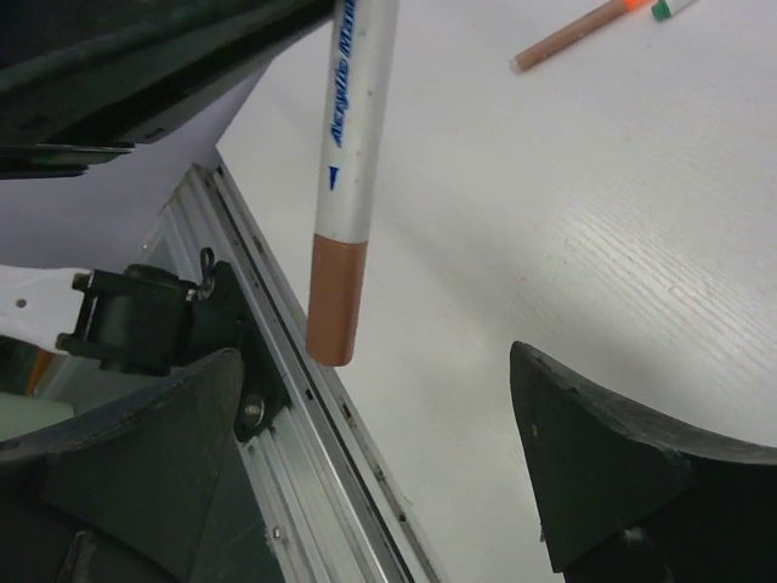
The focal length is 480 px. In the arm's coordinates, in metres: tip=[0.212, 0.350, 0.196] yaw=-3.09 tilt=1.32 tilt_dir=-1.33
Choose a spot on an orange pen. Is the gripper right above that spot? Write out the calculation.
Orange pen: at (549, 45)
Where the gripper would land: (561, 414)
Gap right in the image ≈ 0.036 m (measured in the arm's xy plane; from this camera angle, the point appears left of the landing spot)
Gap up in the image ≈ 0.244 m
Image right, in the arm's axes = (cos(yaw), sin(yaw)) = (cos(-3.09), sin(-3.09)) = (-0.999, -0.052)
Image up, in the arm's axes = (-sin(yaw), cos(yaw)) = (0.052, -0.999)
Move = gap right × image right + gap up × image up = 0.036 × (-0.999, -0.052) + 0.244 × (0.052, -0.999) = (-0.023, -0.246) m
New position = tip + move = (0.212, 0.350) + (-0.023, -0.246) = (0.189, 0.104) m
Length of the move = √((-0.023)² + (-0.246)²) = 0.247 m
Lined up (within 0.02 m)? 0.247 ≥ 0.02, so no
